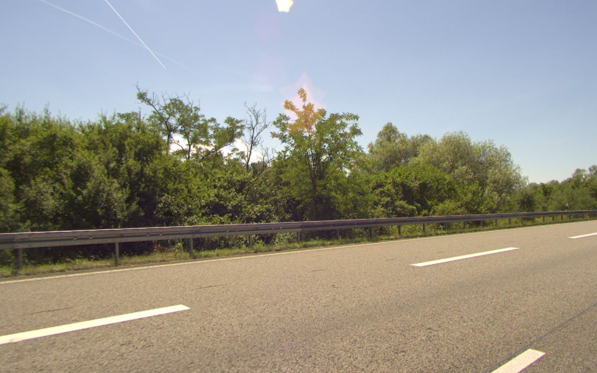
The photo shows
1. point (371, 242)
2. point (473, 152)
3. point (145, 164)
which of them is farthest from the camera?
point (473, 152)

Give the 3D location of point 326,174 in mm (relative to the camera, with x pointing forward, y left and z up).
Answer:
(19241, -1266, 556)

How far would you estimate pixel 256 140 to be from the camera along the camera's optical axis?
1940cm

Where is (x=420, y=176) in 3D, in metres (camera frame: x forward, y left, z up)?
(25.72, -7.50, 0.55)

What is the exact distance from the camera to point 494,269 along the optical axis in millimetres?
8985

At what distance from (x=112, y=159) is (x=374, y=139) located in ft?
157

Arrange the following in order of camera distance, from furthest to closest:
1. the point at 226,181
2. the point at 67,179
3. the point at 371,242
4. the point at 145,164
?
the point at 226,181 > the point at 371,242 > the point at 145,164 > the point at 67,179

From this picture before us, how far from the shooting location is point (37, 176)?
40.2ft

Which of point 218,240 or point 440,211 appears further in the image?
point 440,211

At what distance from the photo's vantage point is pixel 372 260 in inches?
398

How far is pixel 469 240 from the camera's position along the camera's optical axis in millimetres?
15309

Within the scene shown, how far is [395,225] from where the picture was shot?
19968mm

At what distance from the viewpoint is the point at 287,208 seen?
70.8 feet

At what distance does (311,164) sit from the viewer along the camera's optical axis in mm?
19214

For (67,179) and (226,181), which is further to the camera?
(226,181)

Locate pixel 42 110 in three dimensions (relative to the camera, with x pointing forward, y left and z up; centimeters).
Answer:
(1221, 780, 223)

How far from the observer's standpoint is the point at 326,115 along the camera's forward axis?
1992cm

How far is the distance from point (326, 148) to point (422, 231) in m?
5.66

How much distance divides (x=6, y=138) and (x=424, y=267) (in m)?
11.8

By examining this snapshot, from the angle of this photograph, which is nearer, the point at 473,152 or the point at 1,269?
the point at 1,269

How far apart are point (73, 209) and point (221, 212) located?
5666mm

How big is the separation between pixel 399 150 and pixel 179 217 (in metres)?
37.2

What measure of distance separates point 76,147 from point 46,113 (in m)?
1.70
